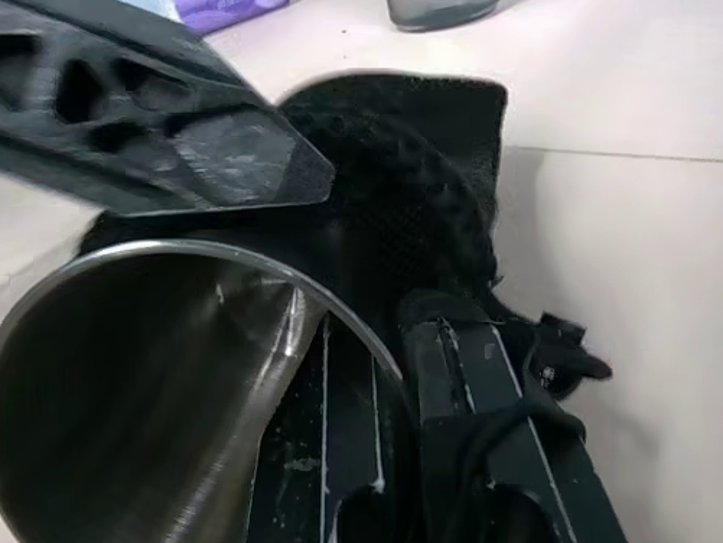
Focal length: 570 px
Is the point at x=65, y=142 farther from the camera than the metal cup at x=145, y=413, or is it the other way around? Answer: metal cup at x=145, y=413
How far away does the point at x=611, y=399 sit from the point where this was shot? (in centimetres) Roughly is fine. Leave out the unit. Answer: 13
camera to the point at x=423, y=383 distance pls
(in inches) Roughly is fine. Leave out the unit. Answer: 3
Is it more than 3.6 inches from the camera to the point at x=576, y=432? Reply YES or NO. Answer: NO.
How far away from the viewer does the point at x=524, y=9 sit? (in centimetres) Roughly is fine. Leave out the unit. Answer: 37
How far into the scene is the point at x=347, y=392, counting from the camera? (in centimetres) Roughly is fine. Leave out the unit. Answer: 7
